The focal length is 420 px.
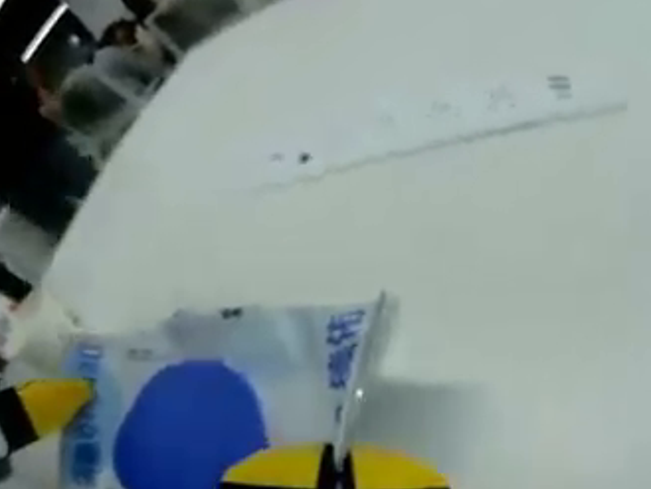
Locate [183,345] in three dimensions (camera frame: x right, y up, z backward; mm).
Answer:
(-63, -44, -173)

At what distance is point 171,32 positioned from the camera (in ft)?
5.729

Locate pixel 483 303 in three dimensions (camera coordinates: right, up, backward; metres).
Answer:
(0.073, -0.027, -0.183)

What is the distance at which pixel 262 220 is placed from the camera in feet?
1.024

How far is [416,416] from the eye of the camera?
167 millimetres

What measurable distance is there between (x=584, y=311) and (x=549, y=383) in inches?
1.37

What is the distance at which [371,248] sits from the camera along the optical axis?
0.784 feet

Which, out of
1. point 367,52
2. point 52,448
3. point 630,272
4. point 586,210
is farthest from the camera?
point 367,52

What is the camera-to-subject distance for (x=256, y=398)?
14.0 cm

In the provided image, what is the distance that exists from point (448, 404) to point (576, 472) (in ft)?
0.208

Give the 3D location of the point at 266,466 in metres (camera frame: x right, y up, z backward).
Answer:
(-0.015, -0.055, -0.093)

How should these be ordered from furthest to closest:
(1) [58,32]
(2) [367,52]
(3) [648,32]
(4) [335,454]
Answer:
1. (1) [58,32]
2. (2) [367,52]
3. (3) [648,32]
4. (4) [335,454]

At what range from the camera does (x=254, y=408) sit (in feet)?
0.456

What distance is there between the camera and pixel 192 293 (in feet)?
1.004

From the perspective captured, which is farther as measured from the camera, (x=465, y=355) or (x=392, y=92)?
(x=392, y=92)

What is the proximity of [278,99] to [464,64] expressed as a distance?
0.690 feet

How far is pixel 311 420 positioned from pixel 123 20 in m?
2.276

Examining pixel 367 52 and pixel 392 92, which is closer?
pixel 392 92

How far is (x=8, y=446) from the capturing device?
0.494ft

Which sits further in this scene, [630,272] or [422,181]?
[422,181]

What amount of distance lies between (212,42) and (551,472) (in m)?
0.972

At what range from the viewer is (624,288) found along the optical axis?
5.81 inches

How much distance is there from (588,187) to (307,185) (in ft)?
0.636
